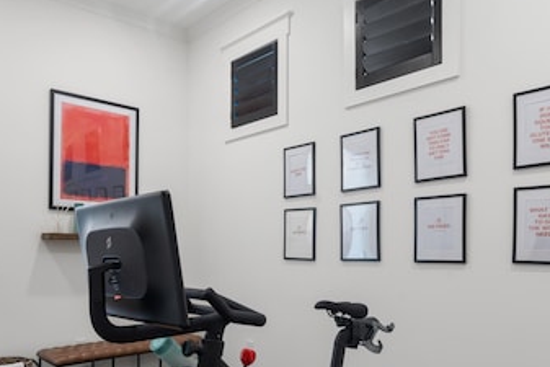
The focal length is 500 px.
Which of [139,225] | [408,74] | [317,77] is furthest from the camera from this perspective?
[317,77]

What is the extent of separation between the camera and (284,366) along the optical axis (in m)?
3.66

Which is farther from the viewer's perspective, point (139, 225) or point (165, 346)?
point (165, 346)

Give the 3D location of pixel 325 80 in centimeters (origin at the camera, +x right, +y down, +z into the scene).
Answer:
(34, -70, 364)

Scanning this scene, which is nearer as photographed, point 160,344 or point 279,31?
point 160,344

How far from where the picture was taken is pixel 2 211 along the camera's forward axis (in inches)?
142

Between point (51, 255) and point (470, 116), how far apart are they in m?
3.13

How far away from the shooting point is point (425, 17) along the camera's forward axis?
10.2 ft

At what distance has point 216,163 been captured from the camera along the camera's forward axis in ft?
14.8

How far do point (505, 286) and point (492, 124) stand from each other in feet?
2.78

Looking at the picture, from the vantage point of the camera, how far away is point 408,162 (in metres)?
3.09

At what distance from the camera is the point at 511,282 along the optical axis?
2.59m

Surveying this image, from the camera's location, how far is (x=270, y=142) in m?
4.01

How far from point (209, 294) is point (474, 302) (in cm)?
177

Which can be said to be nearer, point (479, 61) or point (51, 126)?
point (479, 61)

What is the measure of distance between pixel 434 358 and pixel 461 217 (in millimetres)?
809

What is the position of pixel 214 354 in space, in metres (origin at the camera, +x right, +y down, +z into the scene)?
(-0.20, 0.56, 1.56)

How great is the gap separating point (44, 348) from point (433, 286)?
2905 mm

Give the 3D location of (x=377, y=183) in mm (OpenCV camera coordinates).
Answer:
(634, 16, 3206)

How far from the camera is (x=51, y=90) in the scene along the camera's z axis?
395cm

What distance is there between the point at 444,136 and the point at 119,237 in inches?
83.9

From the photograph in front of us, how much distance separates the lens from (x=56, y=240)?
3.84 metres

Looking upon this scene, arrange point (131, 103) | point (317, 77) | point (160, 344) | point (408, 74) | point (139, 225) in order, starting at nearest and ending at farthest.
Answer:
point (139, 225)
point (160, 344)
point (408, 74)
point (317, 77)
point (131, 103)
